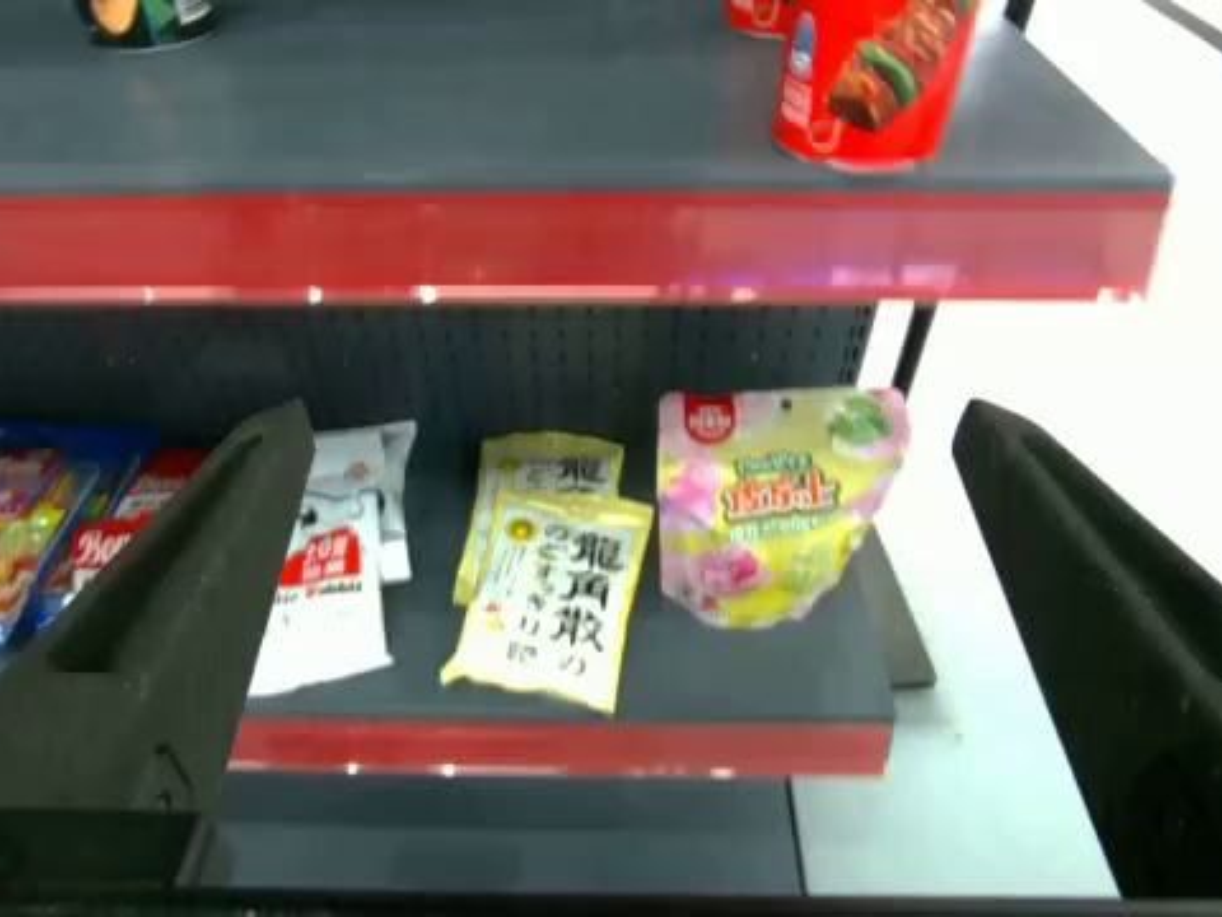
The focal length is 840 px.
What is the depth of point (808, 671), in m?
0.65
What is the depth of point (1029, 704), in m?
1.21
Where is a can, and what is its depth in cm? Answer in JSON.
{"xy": [877, 52], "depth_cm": 28.5}
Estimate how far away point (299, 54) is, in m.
0.43
